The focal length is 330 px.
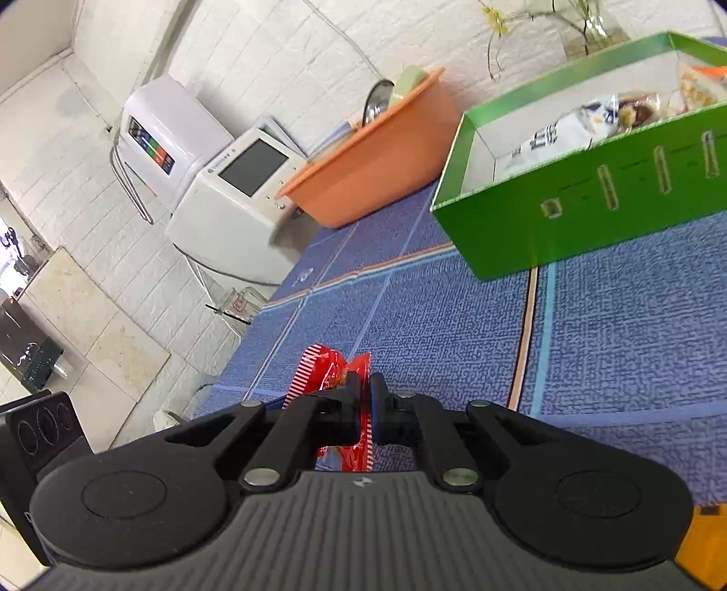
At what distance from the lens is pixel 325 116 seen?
26.72 inches

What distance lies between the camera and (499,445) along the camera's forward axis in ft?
0.210

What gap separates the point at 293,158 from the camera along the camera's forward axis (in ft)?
2.462

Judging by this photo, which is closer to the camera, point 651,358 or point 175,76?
point 651,358

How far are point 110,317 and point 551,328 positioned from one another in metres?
1.085

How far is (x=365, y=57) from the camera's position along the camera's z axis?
1.750 feet

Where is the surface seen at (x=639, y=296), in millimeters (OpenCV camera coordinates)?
(146, 0, 136)

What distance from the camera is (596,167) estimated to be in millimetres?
139

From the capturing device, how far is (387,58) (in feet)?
1.704

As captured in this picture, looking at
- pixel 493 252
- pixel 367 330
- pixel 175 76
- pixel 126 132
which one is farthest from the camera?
pixel 175 76

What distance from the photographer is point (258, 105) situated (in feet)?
2.339

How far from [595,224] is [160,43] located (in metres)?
0.990

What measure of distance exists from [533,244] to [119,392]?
107.5cm

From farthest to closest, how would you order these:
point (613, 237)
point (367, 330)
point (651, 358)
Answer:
1. point (367, 330)
2. point (613, 237)
3. point (651, 358)

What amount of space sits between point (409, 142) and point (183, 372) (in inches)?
37.02

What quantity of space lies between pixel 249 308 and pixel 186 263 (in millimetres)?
424

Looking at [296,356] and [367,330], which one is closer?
[367,330]

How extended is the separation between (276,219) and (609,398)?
66.0 cm

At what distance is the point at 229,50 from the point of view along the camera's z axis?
598 millimetres

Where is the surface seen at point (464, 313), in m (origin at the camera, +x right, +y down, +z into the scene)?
(0.069, 0.013, 0.229)

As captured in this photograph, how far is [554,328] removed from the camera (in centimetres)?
16.8

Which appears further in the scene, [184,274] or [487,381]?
[184,274]

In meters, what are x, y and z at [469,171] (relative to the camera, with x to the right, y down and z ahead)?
(0.093, -0.110, 0.277)
